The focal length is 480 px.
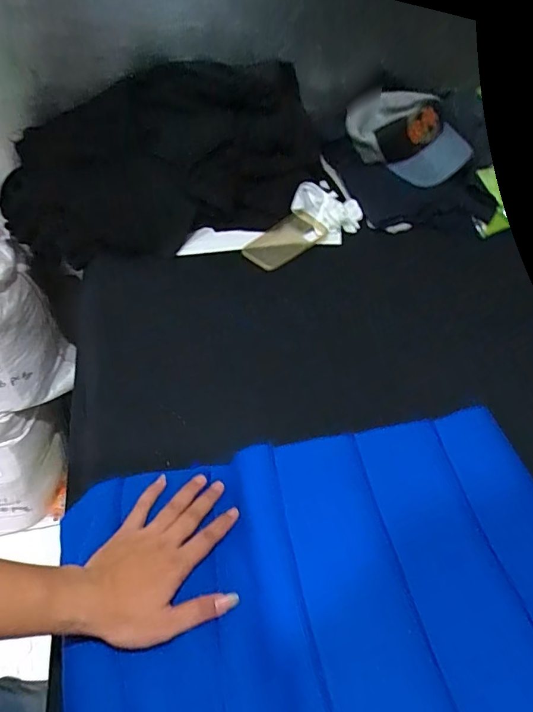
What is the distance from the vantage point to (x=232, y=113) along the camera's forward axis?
792mm

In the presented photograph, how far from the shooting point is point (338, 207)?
90.7 cm

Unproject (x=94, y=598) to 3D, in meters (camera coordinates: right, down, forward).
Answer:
(-0.149, 0.210, 0.413)

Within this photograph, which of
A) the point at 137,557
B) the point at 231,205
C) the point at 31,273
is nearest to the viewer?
the point at 137,557

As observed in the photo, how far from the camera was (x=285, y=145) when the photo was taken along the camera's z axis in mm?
822

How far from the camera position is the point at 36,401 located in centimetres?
106.6

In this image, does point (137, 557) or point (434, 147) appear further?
point (434, 147)

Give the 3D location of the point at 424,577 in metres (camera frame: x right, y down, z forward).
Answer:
(0.174, 0.244, 0.523)

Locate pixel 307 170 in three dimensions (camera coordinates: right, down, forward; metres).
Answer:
(0.077, -0.352, 0.907)

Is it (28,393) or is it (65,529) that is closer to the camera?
(65,529)

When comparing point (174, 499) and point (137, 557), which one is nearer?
point (137, 557)

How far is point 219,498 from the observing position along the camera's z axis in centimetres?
53.6

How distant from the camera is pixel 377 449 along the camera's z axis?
1.842 ft

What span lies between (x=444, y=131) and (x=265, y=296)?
453 millimetres

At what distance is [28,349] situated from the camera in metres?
0.999

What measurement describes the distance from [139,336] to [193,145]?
1.188 ft

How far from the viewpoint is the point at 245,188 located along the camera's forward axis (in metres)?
0.824

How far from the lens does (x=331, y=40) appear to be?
974mm

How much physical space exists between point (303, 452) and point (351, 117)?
0.721 metres

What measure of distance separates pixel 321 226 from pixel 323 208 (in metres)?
0.035

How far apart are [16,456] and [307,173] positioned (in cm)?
91.7

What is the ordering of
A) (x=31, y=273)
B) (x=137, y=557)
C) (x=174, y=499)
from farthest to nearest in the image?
(x=31, y=273) → (x=174, y=499) → (x=137, y=557)

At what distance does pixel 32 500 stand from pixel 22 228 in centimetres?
73.9
